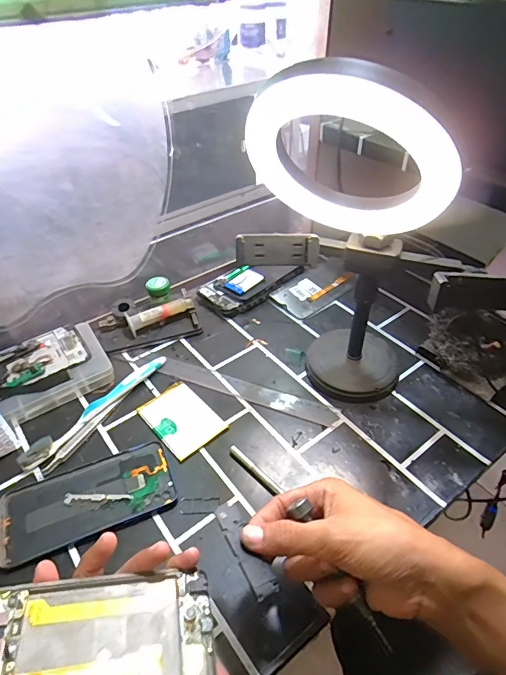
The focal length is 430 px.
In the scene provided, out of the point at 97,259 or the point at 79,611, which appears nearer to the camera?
the point at 79,611

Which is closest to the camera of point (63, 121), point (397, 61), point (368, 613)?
point (368, 613)

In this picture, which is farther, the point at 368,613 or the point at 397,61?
the point at 397,61

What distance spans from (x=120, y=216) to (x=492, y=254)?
54.1 centimetres

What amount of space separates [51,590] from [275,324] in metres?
0.392

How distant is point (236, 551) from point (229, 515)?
25mm

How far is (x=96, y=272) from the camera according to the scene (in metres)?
0.539

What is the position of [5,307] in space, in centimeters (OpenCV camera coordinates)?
(-28.6, -3.5, 50.0)

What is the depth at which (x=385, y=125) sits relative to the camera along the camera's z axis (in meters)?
0.250

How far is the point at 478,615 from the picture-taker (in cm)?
26.8

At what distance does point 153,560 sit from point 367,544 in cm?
13.8

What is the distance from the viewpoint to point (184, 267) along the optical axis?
2.204 ft

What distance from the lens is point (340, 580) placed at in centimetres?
28.6

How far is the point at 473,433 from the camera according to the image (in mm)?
445

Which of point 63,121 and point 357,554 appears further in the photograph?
point 63,121

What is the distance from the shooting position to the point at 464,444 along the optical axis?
17.24 inches

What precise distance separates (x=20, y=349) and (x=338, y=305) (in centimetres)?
41.0

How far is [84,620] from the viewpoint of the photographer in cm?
26.2

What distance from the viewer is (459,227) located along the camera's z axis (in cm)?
65.6

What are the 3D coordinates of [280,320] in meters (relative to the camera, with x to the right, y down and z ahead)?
(0.037, -0.023, 0.589)

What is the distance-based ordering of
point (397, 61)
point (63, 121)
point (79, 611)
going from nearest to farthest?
point (79, 611) → point (63, 121) → point (397, 61)

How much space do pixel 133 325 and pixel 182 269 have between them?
0.154m

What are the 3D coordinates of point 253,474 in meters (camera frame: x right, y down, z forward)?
(0.001, 0.131, 0.417)
